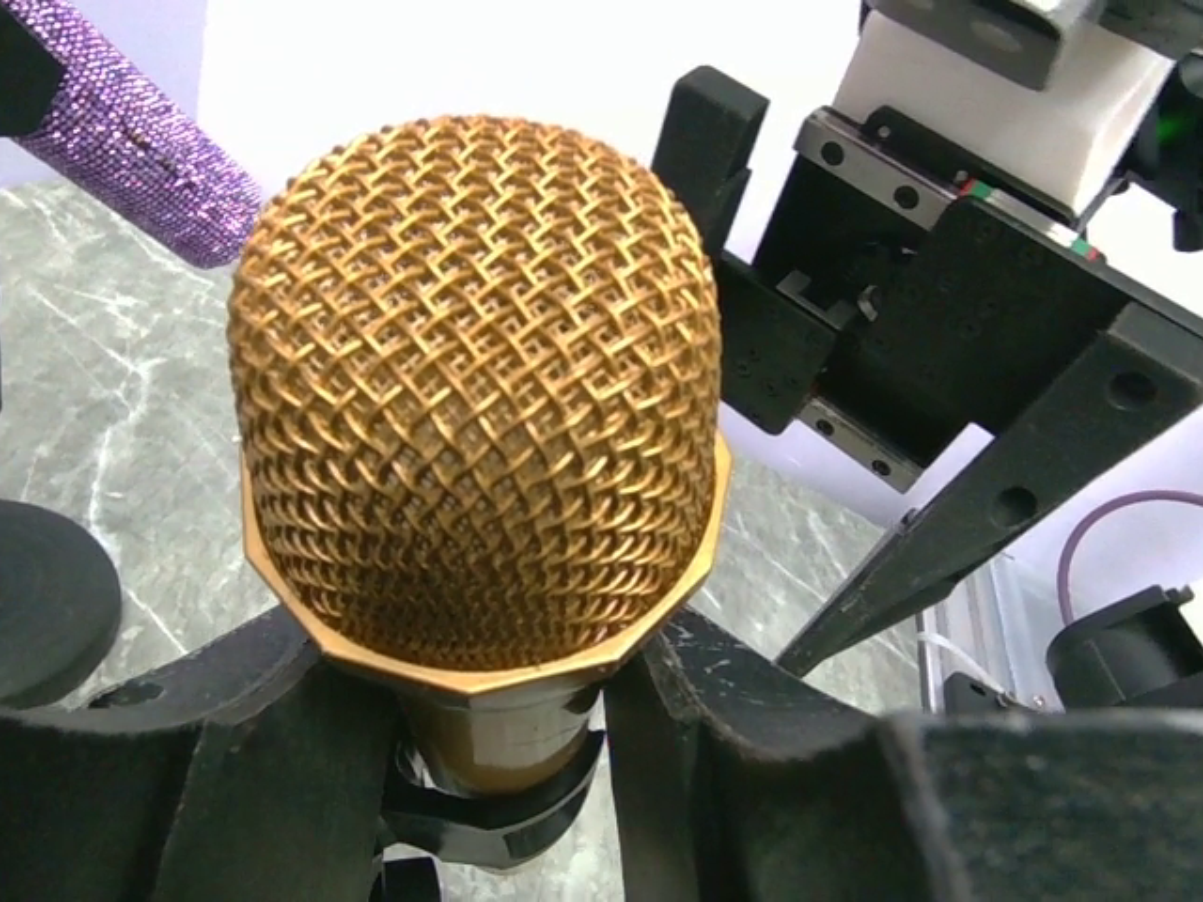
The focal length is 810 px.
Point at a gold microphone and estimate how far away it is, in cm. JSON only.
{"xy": [476, 339], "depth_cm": 6.8}
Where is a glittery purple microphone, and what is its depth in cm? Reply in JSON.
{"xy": [121, 141], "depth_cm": 22.9}
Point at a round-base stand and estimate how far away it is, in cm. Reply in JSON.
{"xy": [10, 647], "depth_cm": 30.8}
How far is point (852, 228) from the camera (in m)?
0.203
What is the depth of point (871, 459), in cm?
23.9
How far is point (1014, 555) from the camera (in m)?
0.672
